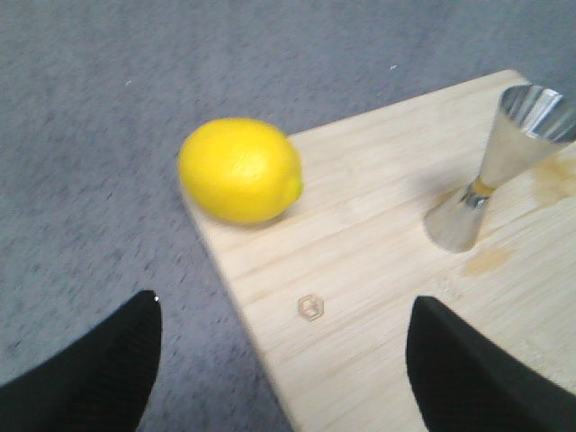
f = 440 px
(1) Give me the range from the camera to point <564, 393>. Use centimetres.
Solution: ~7.5 cm.
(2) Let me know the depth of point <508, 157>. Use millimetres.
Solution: ~255 mm.
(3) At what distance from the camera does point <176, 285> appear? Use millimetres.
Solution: ~297 mm.
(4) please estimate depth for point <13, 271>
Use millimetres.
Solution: ~288 mm.
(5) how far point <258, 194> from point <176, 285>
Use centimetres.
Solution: ~8.7 cm.
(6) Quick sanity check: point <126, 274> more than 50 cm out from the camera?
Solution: No.
